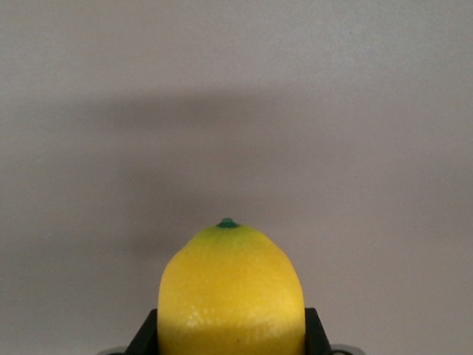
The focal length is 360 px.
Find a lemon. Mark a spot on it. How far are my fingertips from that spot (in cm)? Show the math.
Where the fingertips would meet: pixel (233, 323), depth ≈ 16.4 cm
Lemon: pixel (231, 303), depth ≈ 12.2 cm
Ahead = object depth - fingertip depth = 12.2 - 16.4 = -4.2 cm
Right of the fingertips ≈ 0.2 cm
Down from the fingertips ≈ -2.2 cm
Total distance = sqrt(ahead^2 + right^2 + down^2) = sqrt((-4.2)^2 + 0.2^2 + (-2.2)^2) = 4.7 cm
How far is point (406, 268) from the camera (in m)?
0.37
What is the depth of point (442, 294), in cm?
38.1
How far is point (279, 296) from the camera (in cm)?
13.0
